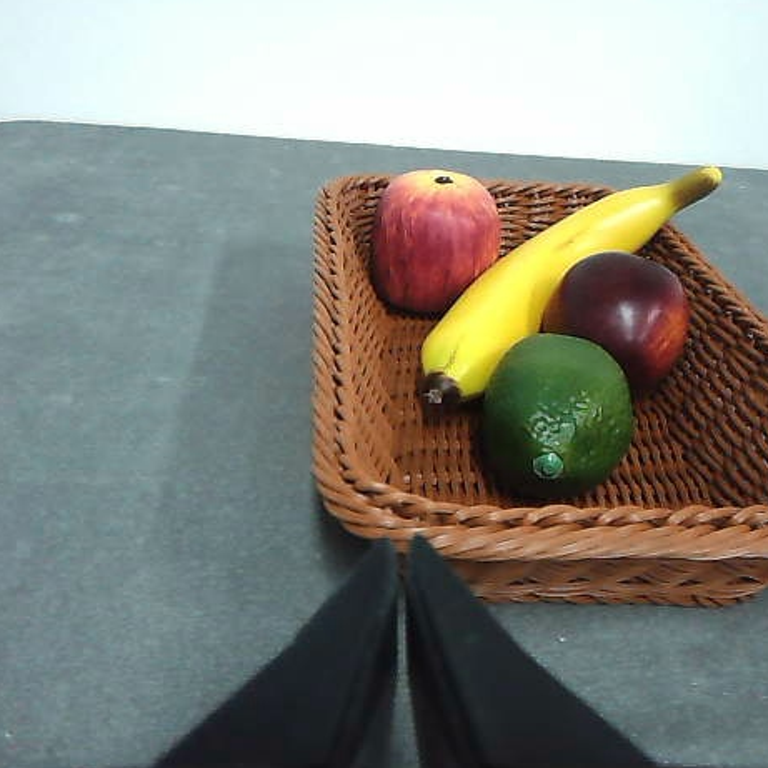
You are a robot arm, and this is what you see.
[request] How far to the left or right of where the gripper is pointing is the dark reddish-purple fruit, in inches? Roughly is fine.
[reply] right 4 inches
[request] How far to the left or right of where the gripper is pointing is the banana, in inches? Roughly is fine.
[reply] right 3 inches
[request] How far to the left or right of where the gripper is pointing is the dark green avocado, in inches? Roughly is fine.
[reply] right 2 inches
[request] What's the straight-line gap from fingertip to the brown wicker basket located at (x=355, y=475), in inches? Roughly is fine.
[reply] approximately 4 inches
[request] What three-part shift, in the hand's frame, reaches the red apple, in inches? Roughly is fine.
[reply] right 1 inch, up 0 inches and forward 11 inches
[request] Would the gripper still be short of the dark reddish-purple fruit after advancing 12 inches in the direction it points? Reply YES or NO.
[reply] NO
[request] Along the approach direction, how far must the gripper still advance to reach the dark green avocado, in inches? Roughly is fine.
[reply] approximately 6 inches
